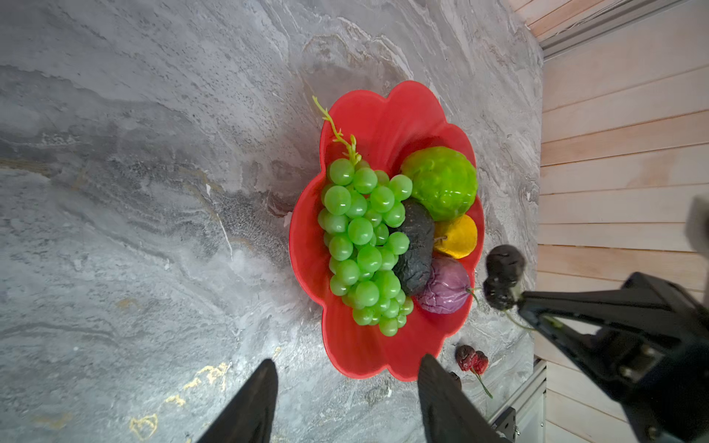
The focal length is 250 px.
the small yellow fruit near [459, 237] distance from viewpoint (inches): 10.3
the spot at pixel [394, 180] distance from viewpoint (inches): 7.5
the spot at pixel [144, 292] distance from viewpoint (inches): 6.1
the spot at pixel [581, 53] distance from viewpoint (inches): 22.3
